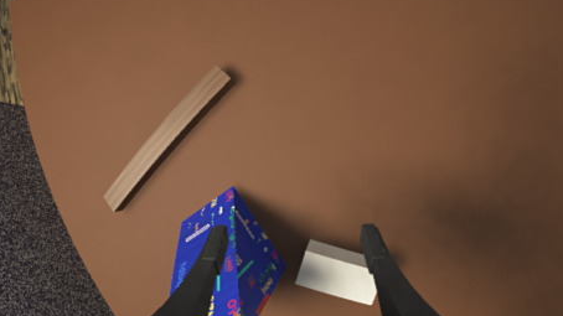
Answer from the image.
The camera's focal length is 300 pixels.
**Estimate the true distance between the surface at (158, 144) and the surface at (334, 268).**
18cm

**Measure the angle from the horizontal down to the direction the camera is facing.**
79°

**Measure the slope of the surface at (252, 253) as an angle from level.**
90°

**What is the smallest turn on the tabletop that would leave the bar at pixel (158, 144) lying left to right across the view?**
44°

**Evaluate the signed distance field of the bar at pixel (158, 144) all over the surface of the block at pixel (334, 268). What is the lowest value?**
14cm

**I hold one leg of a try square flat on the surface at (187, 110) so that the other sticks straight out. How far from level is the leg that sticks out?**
89°

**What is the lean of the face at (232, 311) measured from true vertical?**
33°

